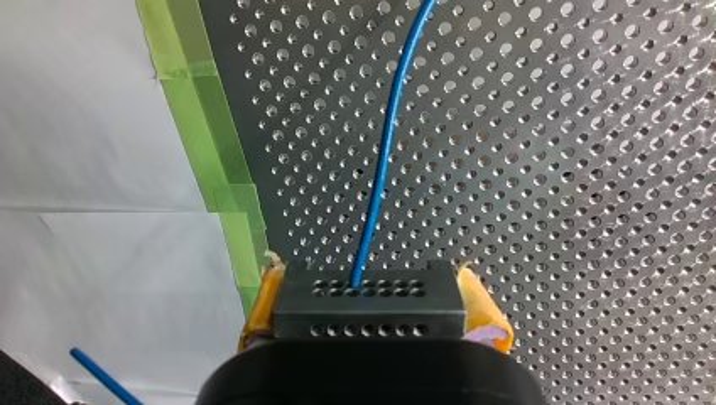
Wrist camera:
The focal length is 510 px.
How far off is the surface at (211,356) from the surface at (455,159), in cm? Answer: 34.3 cm
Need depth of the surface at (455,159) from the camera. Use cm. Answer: 40.0 cm
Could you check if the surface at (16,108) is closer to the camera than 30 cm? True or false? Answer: False
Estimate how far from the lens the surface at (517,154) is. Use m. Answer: 0.386 m
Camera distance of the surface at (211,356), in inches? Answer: 21.7 in
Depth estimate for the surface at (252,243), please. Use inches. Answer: 18.3 in
